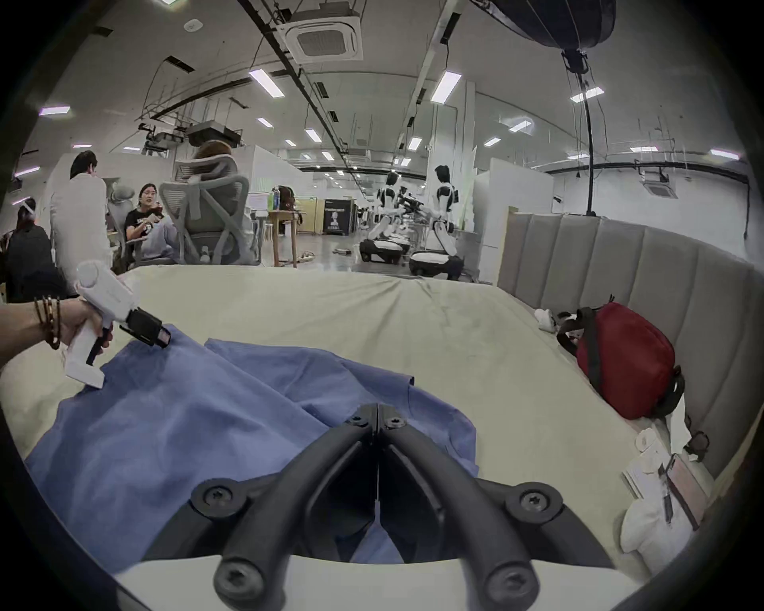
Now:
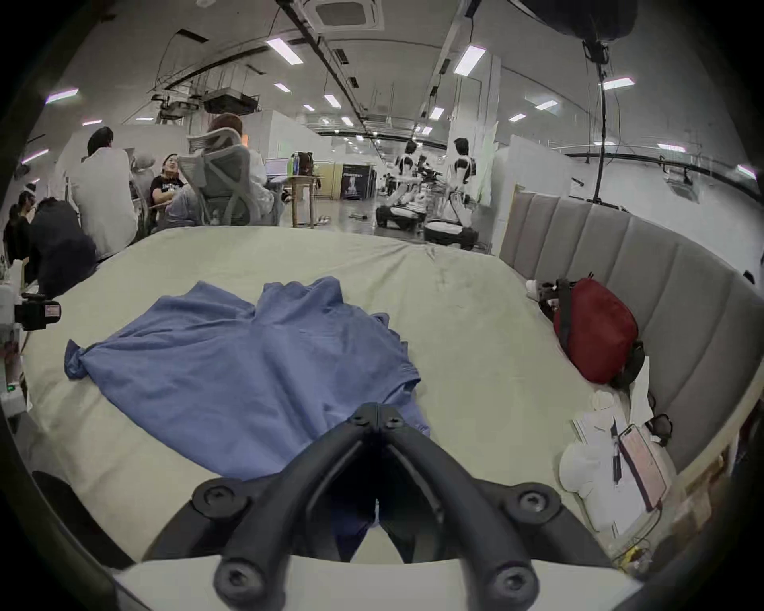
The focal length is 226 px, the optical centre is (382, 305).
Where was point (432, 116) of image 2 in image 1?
[410, 147]
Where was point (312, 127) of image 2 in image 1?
[293, 163]
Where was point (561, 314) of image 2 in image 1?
[588, 349]
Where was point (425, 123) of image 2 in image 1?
[403, 155]
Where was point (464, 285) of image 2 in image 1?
[472, 325]
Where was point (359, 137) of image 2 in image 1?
[340, 172]
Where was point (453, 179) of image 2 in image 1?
[436, 207]
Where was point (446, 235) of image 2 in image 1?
[432, 265]
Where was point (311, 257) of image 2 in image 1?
[291, 302]
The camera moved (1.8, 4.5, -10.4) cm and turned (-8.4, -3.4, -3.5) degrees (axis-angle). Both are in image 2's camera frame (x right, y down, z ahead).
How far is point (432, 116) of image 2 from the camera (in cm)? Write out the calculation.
In image 1: (410, 147)
Lens distortion: too large to triangulate
Depth by eye ≈ 519.2 cm
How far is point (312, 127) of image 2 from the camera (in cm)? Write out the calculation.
In image 1: (293, 163)
Lens distortion: too large to triangulate
Depth by eye ≈ 589.2 cm
